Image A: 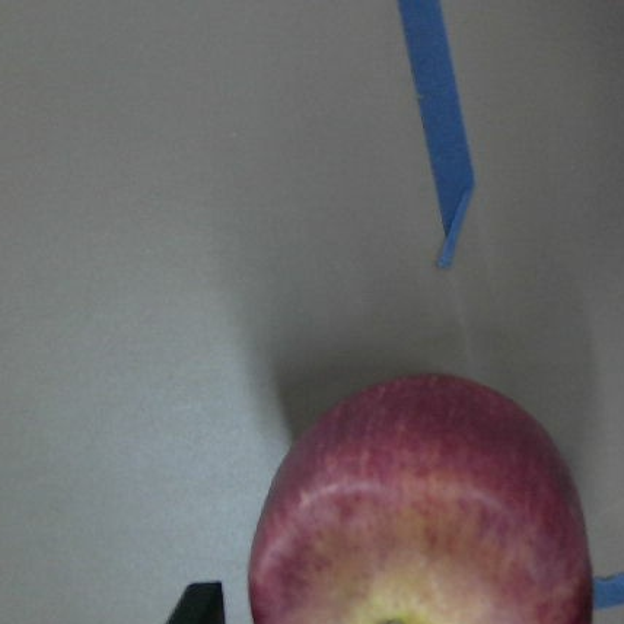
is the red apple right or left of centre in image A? right
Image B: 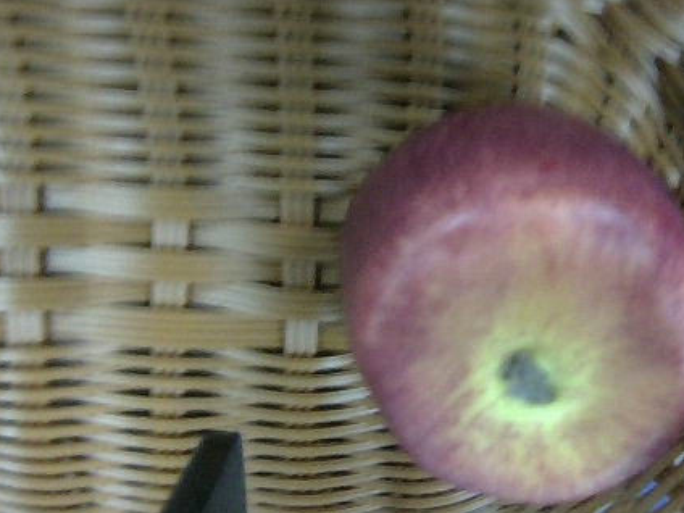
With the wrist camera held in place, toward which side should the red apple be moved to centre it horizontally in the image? left
